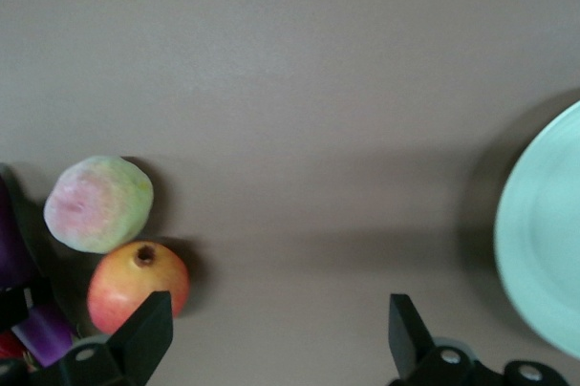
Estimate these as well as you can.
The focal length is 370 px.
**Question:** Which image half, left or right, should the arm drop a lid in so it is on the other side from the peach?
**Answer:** Right.

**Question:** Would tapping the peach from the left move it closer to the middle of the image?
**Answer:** Yes.

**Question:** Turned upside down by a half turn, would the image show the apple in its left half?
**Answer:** No.

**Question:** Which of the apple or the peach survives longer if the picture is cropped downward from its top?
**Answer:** The apple.

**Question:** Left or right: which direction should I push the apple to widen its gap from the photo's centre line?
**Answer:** Left.

